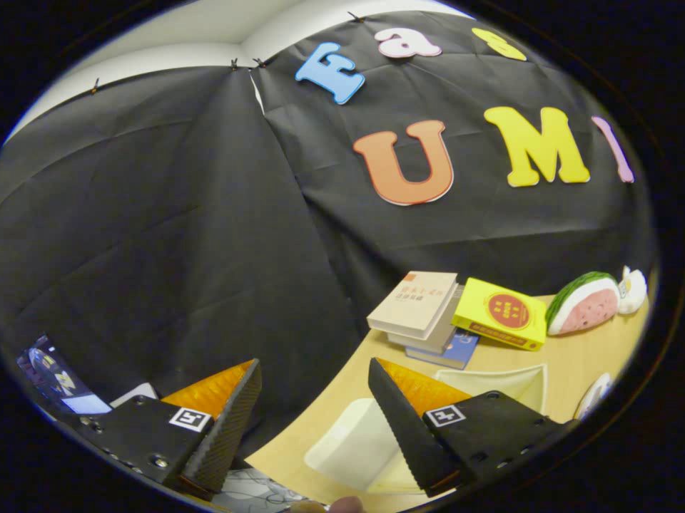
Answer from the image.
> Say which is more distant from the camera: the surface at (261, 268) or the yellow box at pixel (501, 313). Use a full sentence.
Of the surface at (261, 268) and the yellow box at pixel (501, 313), the one with the larger depth is the surface at (261, 268).
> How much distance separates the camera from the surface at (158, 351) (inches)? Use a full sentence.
The surface at (158, 351) lies at roughly 20.2 inches from the camera.
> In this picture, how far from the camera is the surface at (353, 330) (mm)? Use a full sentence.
From the lens, the surface at (353, 330) is about 1052 millimeters away.
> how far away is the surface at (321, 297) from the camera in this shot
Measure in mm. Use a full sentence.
The estimated depth of the surface at (321, 297) from the camera is 923 millimeters.
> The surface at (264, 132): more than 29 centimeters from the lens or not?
Yes.
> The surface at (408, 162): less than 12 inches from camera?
No.
